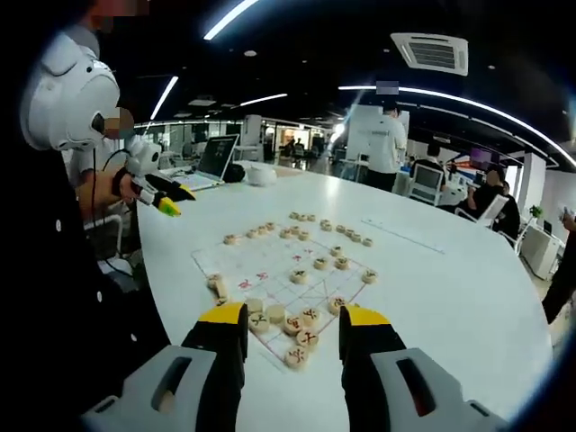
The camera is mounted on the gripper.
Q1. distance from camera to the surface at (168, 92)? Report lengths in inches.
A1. Around 134.1 inches

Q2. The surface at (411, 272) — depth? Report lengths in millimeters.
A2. Around 340 millimeters

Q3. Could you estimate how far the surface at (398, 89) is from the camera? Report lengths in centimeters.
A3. Around 279.4 centimeters

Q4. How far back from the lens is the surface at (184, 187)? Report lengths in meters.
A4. Around 0.414 meters

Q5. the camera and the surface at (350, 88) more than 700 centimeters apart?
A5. No

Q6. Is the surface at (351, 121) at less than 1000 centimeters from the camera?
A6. Yes

